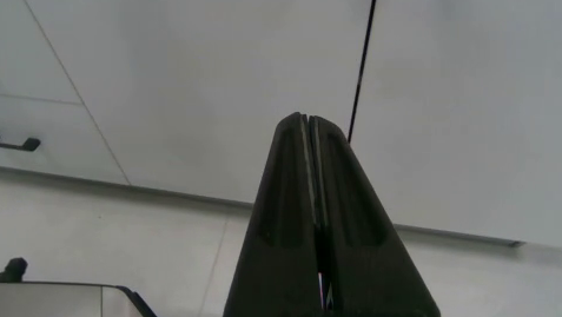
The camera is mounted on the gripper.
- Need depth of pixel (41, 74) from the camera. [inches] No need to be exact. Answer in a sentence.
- Its depth is about 21 inches.
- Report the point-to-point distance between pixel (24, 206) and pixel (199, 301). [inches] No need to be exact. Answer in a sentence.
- My estimate is 18 inches.
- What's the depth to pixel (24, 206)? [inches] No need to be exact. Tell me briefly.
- 33 inches, roughly.
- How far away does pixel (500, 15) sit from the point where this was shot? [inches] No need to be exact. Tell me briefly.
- Around 15 inches.
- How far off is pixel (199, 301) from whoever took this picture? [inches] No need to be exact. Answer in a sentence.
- It's roughly 29 inches from the lens.
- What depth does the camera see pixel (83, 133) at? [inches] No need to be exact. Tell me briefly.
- Somewhere near 25 inches.
